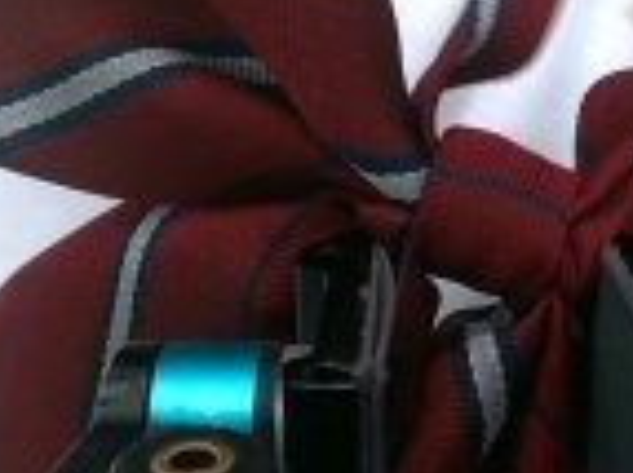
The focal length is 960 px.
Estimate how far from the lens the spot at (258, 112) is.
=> Somewhere near 90 mm.
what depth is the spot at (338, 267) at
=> It's roughly 85 mm from the lens.
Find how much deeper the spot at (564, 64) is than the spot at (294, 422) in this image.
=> By about 78 mm.
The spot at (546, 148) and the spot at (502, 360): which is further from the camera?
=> My answer is the spot at (546, 148).
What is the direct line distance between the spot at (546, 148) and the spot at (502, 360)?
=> I get 65 mm.
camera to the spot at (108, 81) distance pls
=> Around 91 mm.
